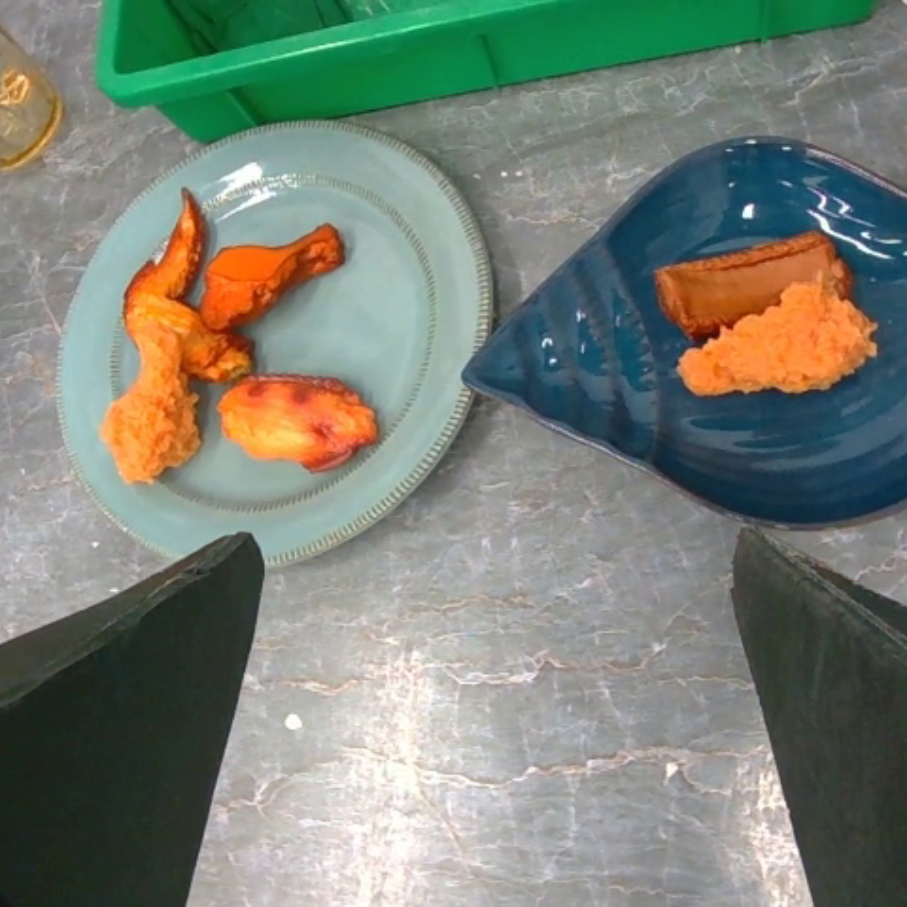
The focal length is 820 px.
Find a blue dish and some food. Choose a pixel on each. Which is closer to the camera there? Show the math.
Blue dish: at (802, 462), depth ≈ 30.9 cm
Food: at (295, 416), depth ≈ 35.1 cm
Depths: 30.9 < 35.1
Closer: blue dish
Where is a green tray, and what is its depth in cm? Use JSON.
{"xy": [240, 65], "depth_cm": 36.5}
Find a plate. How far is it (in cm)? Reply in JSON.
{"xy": [378, 325], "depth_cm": 37.5}
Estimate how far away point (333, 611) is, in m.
0.356
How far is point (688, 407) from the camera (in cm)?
32.9
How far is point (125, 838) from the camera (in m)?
0.097
